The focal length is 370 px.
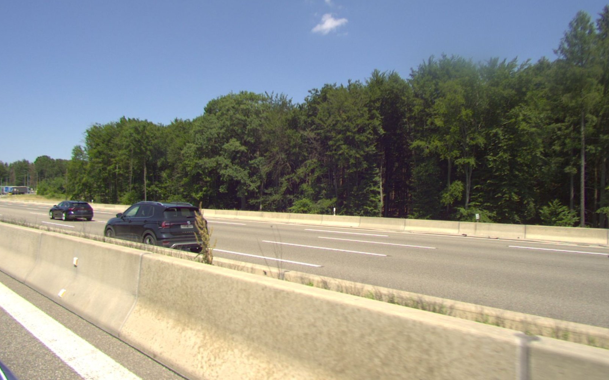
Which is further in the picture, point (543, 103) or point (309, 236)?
point (543, 103)

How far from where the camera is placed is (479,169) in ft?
177

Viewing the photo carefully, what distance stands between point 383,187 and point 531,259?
52.2 meters

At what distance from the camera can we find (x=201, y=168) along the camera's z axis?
6494 centimetres

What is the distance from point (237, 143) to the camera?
207 feet

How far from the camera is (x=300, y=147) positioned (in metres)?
63.0

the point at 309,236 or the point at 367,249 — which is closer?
the point at 367,249

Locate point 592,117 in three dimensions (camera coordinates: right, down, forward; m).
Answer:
(34.32, -8.44, 45.22)

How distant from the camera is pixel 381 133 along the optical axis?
5870 cm

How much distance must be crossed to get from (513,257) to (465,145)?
39.1 metres

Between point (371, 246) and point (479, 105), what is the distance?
40.2m

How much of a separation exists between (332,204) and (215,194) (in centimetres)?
2944

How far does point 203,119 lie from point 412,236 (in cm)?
6532

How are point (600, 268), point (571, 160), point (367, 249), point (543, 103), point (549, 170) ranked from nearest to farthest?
point (600, 268) → point (367, 249) → point (543, 103) → point (549, 170) → point (571, 160)

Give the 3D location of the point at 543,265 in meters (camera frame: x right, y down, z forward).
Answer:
(7.07, 2.17, 11.27)

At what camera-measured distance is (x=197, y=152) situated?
220ft

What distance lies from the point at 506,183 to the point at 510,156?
4010 mm

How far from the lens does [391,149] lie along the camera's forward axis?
68.3 m

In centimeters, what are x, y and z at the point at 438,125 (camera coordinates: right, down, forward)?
(1588, -745, 4468)

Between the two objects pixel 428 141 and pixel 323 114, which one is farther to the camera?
pixel 323 114

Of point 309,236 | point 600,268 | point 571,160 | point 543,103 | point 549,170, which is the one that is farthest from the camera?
point 571,160

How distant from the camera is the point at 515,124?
151 ft

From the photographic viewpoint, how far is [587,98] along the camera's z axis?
127 feet
